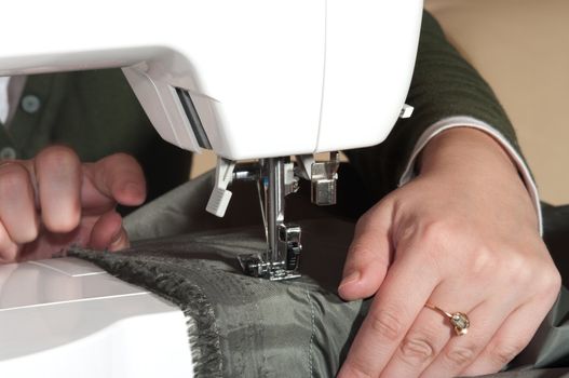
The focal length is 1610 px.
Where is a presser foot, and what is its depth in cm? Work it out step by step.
Pixel: (283, 261)
Edges: (247, 274), (299, 241)
Size in the image = √((299 − 247)² + (274 − 241)²) = 62 px
Actual size ≈ 2.8 cm
Distance from the camera = focal length × actual size ÷ size in the image = 1610 × 2.8 ÷ 62 = 72.7 cm
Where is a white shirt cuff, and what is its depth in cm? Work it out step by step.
Pixel: (487, 130)
Edges: (423, 133), (534, 183)
Size in the image = √((534 − 423)² + (183 − 133)²) = 122 px
Actual size ≈ 6.3 cm
Distance from the camera = focal length × actual size ÷ size in the image = 1610 × 6.3 ÷ 122 = 83.1 cm
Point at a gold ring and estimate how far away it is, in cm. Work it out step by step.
Pixel: (455, 319)
Edges: (427, 302), (468, 328)
Size in the image = √((468 − 427)² + (328 − 302)²) = 49 px
Actual size ≈ 2.2 cm
Distance from the camera = focal length × actual size ÷ size in the image = 1610 × 2.2 ÷ 49 = 72.3 cm
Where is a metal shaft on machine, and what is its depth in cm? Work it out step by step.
Pixel: (275, 207)
Edges: (274, 260), (275, 158)
Size in the image = √((275 − 274)² + (260 − 158)²) = 102 px
Actual size ≈ 4.6 cm
Distance from the camera = focal length × actual size ÷ size in the image = 1610 × 4.6 ÷ 102 = 72.6 cm
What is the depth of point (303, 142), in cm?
70.6
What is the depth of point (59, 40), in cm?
66.2
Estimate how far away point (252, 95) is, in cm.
68.9
